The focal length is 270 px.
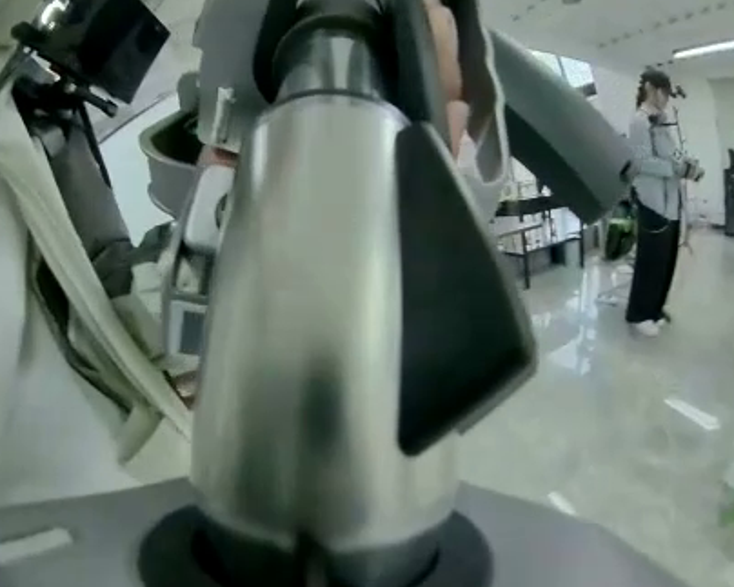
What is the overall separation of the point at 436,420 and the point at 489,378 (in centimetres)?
1.6

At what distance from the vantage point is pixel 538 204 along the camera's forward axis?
2477 mm

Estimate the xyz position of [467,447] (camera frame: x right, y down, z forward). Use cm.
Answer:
(45.5, 65.5, 107.0)

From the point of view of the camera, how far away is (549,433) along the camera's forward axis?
1027 mm

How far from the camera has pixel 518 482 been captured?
84.6 centimetres

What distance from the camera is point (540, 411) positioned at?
1.162 meters

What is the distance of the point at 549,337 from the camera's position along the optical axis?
1.757 m

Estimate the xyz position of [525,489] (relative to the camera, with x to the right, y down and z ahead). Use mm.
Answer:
(608, 693, 810)

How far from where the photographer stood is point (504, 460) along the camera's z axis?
96.1 centimetres

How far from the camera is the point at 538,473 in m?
0.859

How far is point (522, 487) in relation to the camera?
822 mm

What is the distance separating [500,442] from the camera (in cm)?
105.6

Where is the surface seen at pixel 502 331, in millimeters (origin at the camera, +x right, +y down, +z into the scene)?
(31, 8, 61)
